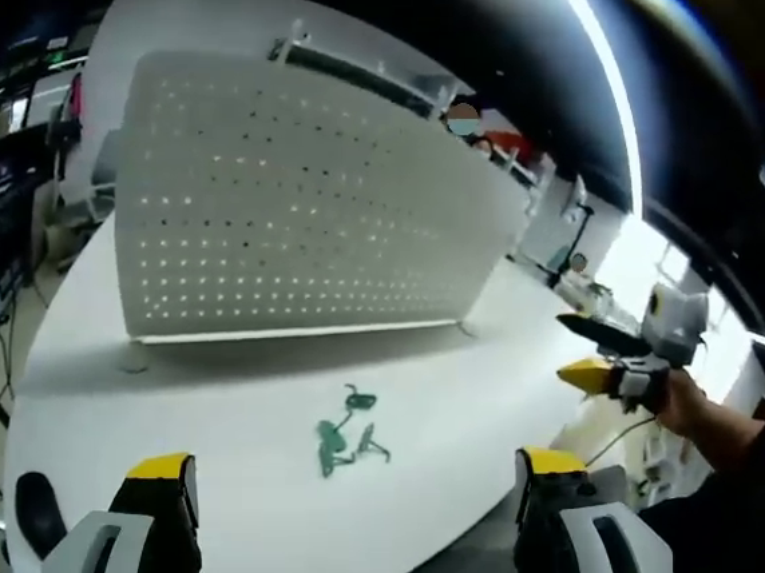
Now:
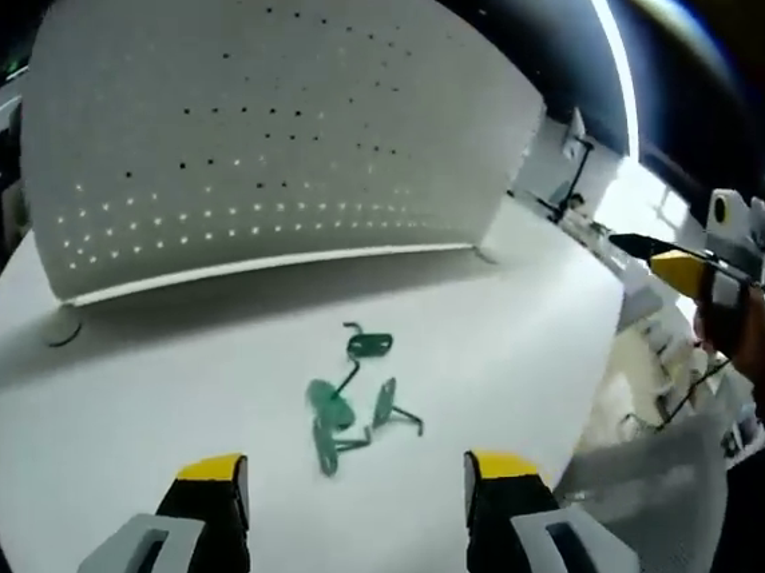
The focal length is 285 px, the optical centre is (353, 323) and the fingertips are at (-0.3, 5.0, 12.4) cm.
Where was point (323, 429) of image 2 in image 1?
[325, 450]
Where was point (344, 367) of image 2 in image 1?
[342, 414]
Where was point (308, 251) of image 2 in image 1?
[326, 326]
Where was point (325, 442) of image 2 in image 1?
[326, 458]
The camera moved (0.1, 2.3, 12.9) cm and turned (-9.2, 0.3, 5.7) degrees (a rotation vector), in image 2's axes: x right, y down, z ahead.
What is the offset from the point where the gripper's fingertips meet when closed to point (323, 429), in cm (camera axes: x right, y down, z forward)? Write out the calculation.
Match in image 1: (325, 450)
Lens distortion: too large to triangulate
Depth by eye ≈ 19.5 cm
Right of the camera ≈ -2.2 cm
Down from the camera ≈ 7.7 cm
From the fingertips = (right, down, depth) - fingertips = (-2.2, 7.7, 19.5) - (-0.3, 5.0, 12.4) = (-1.9, 2.7, 7.1) cm
Would the fingertips close on that exact spot? no
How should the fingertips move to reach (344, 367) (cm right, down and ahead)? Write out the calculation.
Match in image 1: (342, 414)
Lens distortion: small
Corrected for the turn = (342, 414) rotated by (9.2, -0.3, -5.7) degrees = (347, 366)
Parallax in x = 347 - 344 = 3 px, too small to triangulate
Depth by eye ≈ 24.4 cm
Right of the camera = (x - centre x) * depth / focal length = (344 - 353) * 24.4 / 285 = -0.8 cm
Down from the camera = (y - centre y) * depth / focal length = (367 - 323) * 24.4 / 285 = 3.8 cm
From the fingertips = (right, down, depth) - fingertips = (-0.8, 3.8, 24.4) - (-0.3, 5.0, 12.4) = (-0.5, -1.2, 12.0) cm
Would the fingertips close on that exact spot? no
